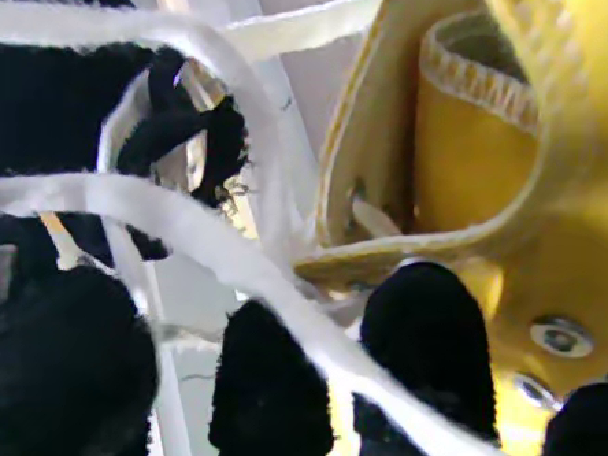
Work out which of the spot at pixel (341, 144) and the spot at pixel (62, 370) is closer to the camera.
spot at pixel (62, 370)
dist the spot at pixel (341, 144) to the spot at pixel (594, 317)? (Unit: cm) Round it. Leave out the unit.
5
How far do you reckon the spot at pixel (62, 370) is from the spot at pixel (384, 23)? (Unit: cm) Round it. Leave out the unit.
7
